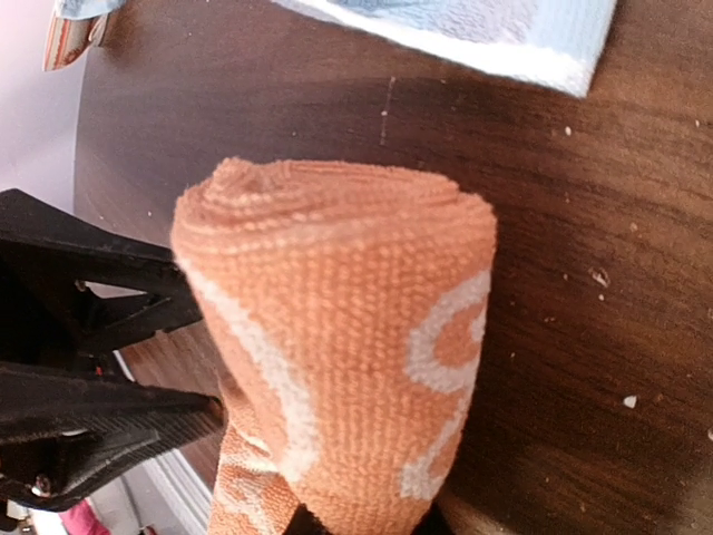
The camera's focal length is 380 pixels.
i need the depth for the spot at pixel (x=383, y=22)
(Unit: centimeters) Somewhere near 7.2cm.
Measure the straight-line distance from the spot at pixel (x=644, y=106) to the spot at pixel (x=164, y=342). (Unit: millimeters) Looks like 252mm.
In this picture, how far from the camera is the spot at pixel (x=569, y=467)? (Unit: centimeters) Somewhere near 7.2cm.
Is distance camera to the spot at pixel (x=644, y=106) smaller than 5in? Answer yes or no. Yes
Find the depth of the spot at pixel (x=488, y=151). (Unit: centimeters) It's roughly 7.7cm from the lens.
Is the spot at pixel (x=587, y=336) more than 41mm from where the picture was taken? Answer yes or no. Yes
